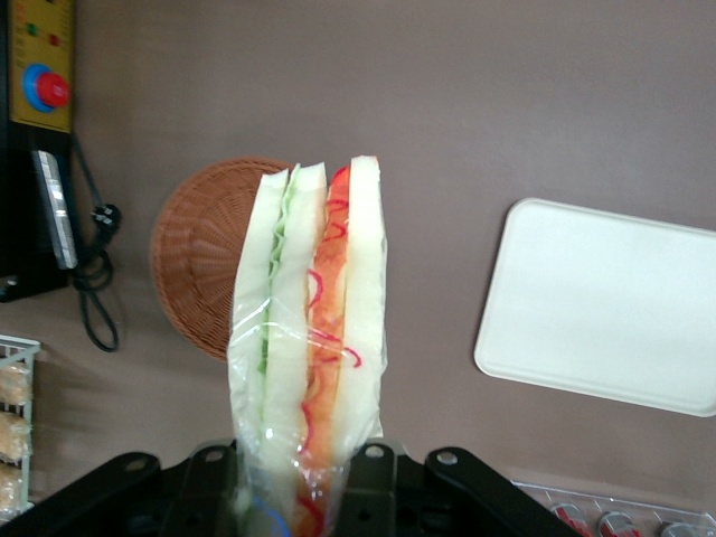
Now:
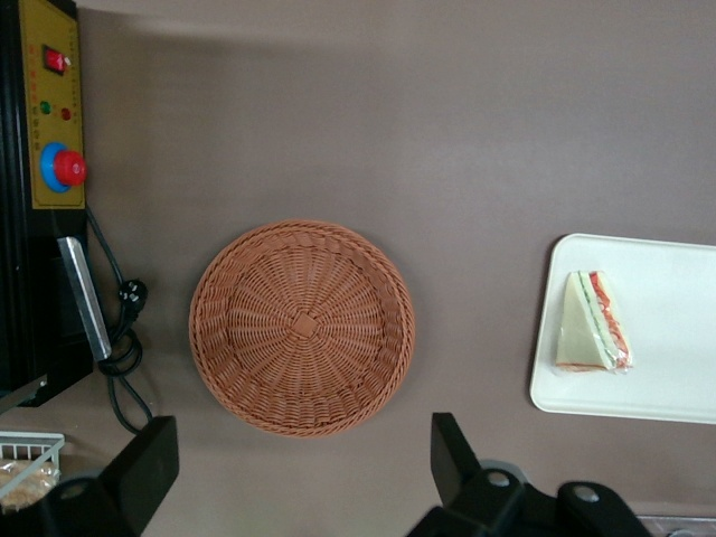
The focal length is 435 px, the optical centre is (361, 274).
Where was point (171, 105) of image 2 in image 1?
[155, 43]
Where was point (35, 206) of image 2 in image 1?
[15, 119]
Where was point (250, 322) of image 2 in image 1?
[211, 255]
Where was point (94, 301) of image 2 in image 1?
[62, 213]
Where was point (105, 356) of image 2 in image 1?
[70, 266]
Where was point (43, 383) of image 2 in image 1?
[11, 282]
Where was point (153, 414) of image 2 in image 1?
[119, 333]
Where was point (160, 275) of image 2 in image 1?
[134, 204]
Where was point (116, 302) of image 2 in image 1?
[93, 225]
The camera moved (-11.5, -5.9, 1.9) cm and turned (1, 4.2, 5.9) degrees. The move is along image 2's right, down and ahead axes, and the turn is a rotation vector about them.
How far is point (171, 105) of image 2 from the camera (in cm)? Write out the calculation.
Same point in image 1: (155, 43)
Lens distortion: small
Without the rotation = (155, 43) rotated by (-1, -4.2, -5.9) degrees = (93, 68)
Parallax in x = 93 - 171 = -78 px
Pixels from centre = 93 - 361 = -268 px
Depth = (focal length * move right - pixels from centre * move ahead) / parallax = (435 * (-11.5) - (-268) * 1.9) / (-78) = (-5002.5 - (-509.2)) / (-78) = -4493.3 / (-78) = 57.6 cm
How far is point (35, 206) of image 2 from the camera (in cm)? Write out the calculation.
Same point in image 1: (15, 119)
Lens distortion: small
Without the rotation = (15, 119) rotated by (-1, -4.2, -5.9) degrees = (-53, 158)
Parallax in x = -53 - 35 = -88 px
Pixels from centre = -53 - 361 = -414 px
Depth = (focal length * move right - pixels from centre * move ahead) / parallax = (435 * (-11.5) - (-414) * 1.9) / (-88) = (-5002.5 - (-786.6)) / (-88) = -4215.9 / (-88) = 47.9 cm
